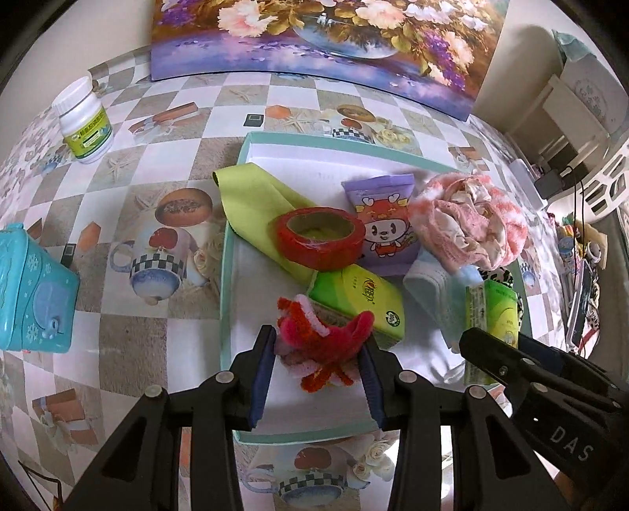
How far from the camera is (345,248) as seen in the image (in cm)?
13.9

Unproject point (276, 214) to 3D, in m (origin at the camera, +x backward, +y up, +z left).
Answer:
(-0.164, 0.039, 0.026)

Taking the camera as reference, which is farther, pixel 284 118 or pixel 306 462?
pixel 284 118

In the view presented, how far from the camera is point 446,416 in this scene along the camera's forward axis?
6.2cm

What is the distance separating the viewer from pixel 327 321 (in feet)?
0.455

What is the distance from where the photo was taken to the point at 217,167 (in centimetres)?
19.9

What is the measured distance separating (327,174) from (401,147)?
126 mm

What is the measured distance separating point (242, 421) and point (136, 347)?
0.426 feet

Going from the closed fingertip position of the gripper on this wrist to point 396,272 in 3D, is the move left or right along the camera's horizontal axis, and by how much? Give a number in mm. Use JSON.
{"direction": "right", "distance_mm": 60}

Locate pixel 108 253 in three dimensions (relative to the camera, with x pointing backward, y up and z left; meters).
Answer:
(-0.151, 0.014, 0.176)

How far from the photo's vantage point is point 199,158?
199mm

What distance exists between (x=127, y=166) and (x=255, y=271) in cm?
19.1

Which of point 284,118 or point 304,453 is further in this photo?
point 284,118

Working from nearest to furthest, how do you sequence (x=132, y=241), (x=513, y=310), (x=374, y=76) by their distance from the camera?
(x=513, y=310) < (x=132, y=241) < (x=374, y=76)

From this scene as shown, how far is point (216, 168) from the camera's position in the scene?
0.651 feet

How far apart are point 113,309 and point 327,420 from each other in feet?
0.599

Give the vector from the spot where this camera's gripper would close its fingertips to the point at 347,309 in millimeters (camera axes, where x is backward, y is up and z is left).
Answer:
(-2, 13, -19)

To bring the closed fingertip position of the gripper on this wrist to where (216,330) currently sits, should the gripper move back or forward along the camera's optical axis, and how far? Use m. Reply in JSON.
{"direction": "forward", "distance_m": 0.024}

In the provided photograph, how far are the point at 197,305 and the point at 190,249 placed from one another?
0.147 feet

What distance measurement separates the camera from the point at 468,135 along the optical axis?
33.0 centimetres

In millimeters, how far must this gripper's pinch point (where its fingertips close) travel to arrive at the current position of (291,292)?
47

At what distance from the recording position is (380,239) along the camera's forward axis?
6.45 inches

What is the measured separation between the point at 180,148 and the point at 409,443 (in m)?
0.282

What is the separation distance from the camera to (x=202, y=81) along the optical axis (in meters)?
0.247

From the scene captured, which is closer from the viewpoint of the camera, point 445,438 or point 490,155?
point 445,438

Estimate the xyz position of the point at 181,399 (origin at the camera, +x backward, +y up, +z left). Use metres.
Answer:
(-0.068, -0.046, 0.047)

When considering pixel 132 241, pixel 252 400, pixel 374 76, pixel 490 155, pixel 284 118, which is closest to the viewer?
pixel 252 400
